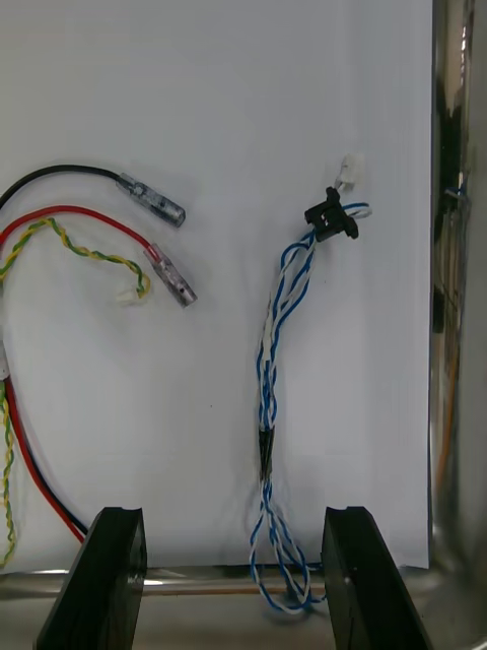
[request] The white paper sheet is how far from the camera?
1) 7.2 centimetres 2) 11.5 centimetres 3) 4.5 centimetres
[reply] 2
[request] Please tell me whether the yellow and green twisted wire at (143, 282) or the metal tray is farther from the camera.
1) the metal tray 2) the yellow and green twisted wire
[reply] 1
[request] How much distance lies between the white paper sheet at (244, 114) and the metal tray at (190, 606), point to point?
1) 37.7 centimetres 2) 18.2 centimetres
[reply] 2
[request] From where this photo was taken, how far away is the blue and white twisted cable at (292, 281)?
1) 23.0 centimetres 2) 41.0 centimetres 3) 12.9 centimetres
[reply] 3
